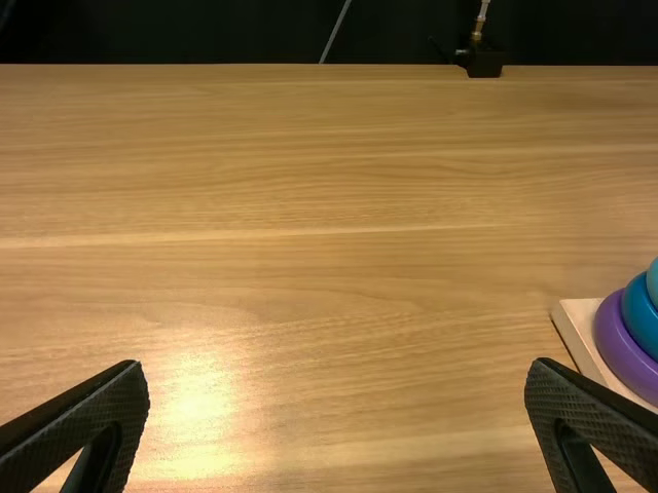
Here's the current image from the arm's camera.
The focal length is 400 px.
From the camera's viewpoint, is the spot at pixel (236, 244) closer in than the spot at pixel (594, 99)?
yes
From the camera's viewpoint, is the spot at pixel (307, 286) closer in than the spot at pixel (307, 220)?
yes
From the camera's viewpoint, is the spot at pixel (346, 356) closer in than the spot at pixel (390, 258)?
yes
